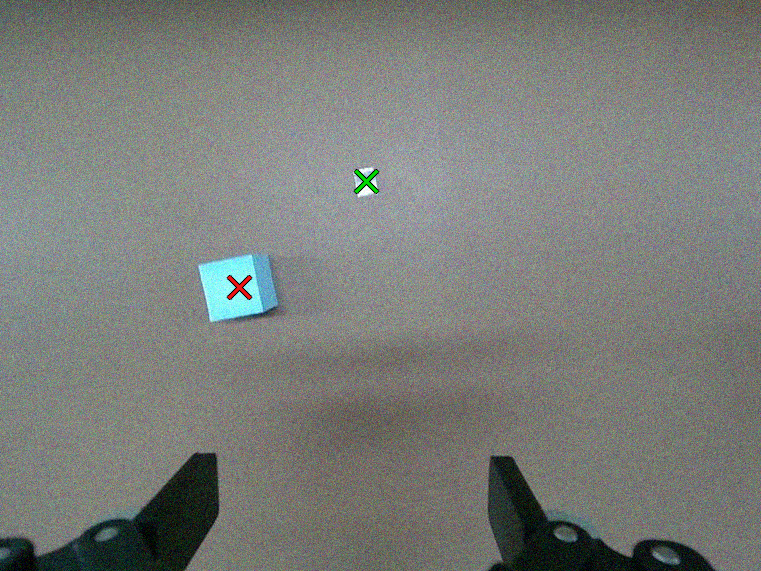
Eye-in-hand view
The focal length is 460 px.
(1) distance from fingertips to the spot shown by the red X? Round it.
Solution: The fingertips are 36 cm from the spot shown by the red X.
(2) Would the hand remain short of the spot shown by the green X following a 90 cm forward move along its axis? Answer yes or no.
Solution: no
